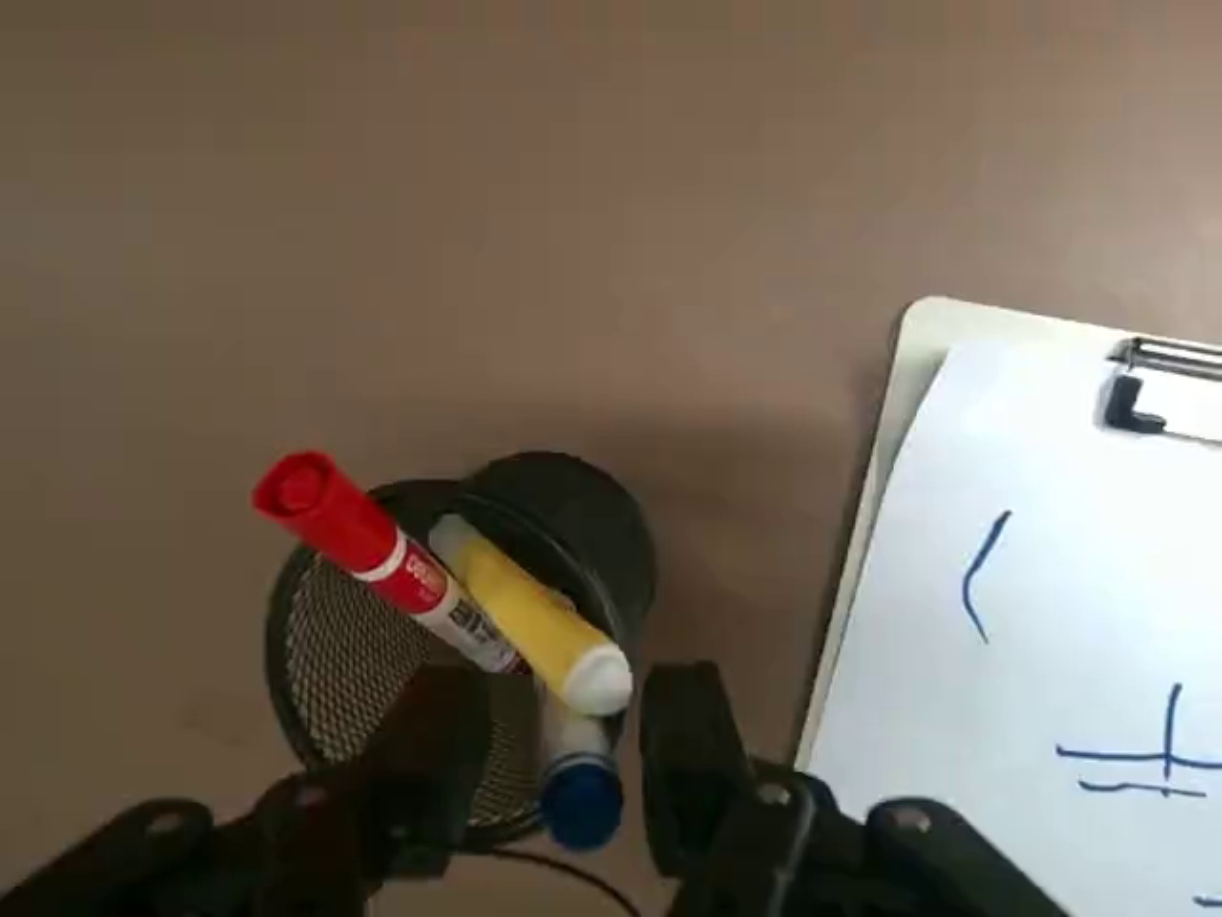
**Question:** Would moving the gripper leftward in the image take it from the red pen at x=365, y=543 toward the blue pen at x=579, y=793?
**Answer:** No

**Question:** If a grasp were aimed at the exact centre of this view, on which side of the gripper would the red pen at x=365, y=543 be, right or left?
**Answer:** Left

